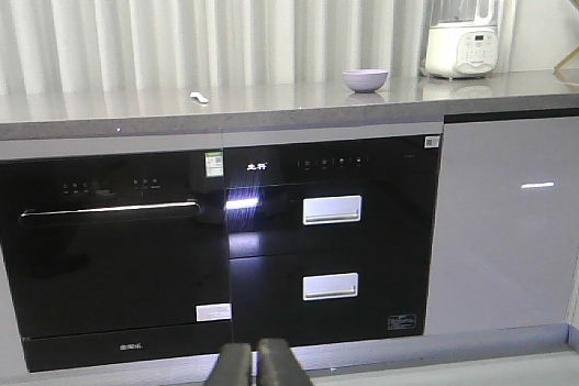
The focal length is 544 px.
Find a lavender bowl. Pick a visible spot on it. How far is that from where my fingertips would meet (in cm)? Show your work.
Where the fingertips would meet: pixel (251, 378), depth ≈ 12.0 cm
Lavender bowl: pixel (367, 80), depth ≈ 156.1 cm
Ahead = object depth − fingertip depth = 156.1 − 12.0 = 144.1 cm
Right of the fingertips ≈ 33.4 cm
Down from the fingertips ≈ -48.9 cm
Straight-line distance = √(ahead² + right² + down²) = √(144.1² + 33.4² + (-48.9)²) = 155.8 cm
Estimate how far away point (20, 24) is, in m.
1.813
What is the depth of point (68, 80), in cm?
189.7
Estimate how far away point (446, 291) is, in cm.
163.4
